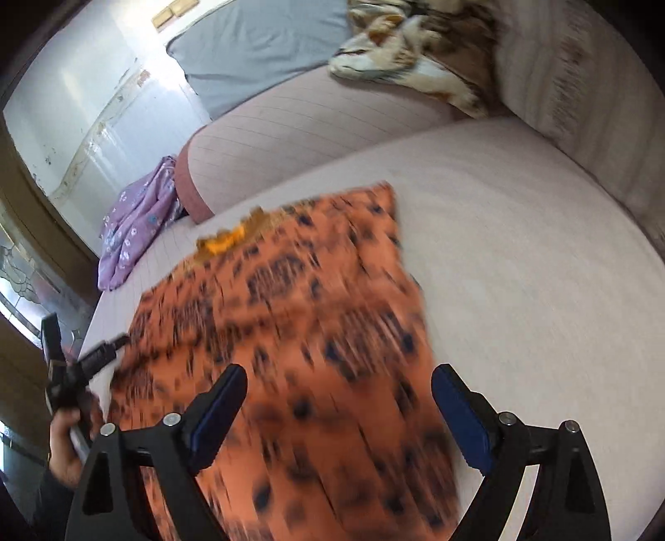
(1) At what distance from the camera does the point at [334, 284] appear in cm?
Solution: 24 centimeters
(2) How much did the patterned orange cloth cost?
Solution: The photo doesn't show what the orange cloth cost, so I can't tell.
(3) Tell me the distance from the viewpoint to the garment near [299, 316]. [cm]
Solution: 23 centimeters
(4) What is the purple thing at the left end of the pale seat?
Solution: A crumpled purple patterned cloth
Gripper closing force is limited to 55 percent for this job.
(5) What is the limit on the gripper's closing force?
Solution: The gripper's closing force is limited to 55 percent.
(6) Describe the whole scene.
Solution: An orange garment with a dark print is spread over a pale cushioned seat, with two black gripper jaws with blue pads in front of it. Behind it are a bolster, a grey-blue cushion, and crumpled purple and brown patterned cloths. At the left edge, a hand is holding a black device.
